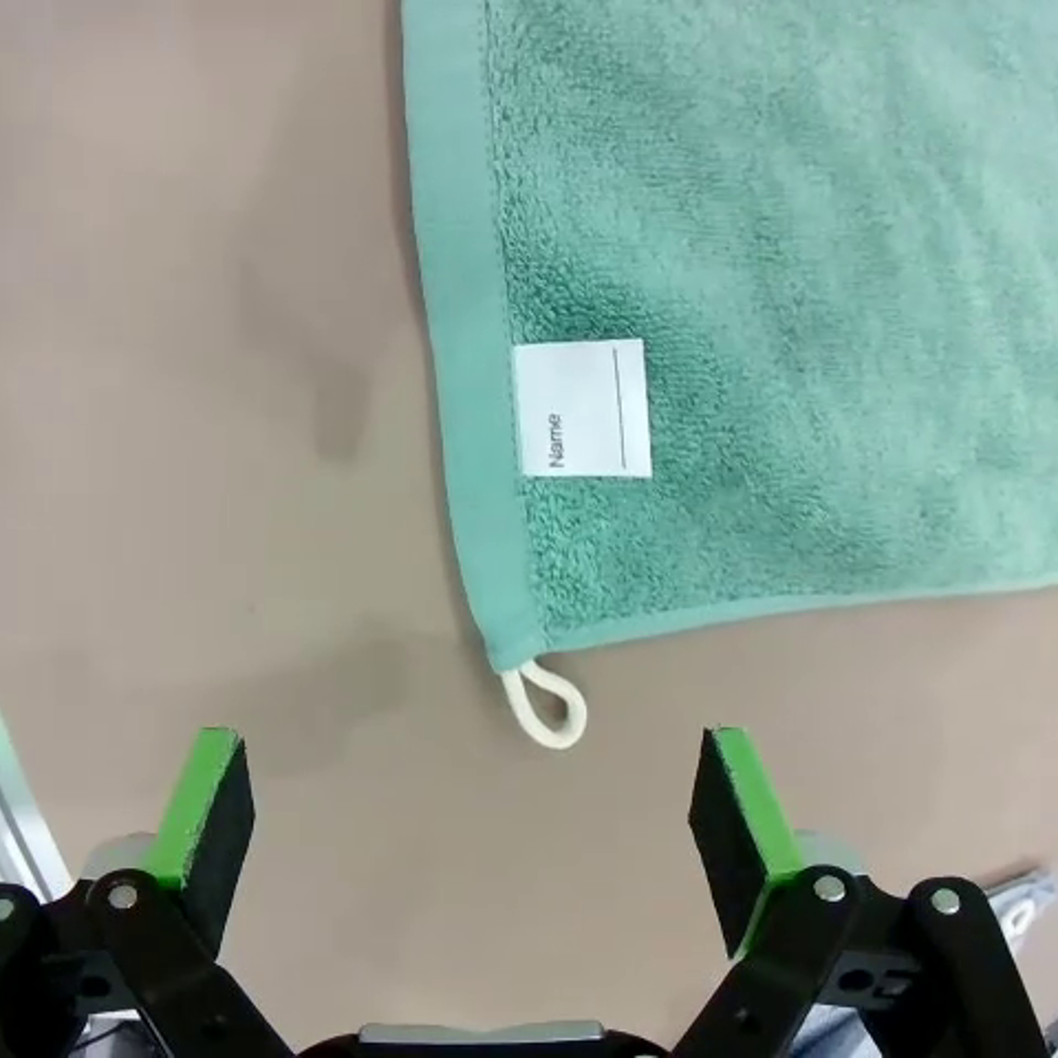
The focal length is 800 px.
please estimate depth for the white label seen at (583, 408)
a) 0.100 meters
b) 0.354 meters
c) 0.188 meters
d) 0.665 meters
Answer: c
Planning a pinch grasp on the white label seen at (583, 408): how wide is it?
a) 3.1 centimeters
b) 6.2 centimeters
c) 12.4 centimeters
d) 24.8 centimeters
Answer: a
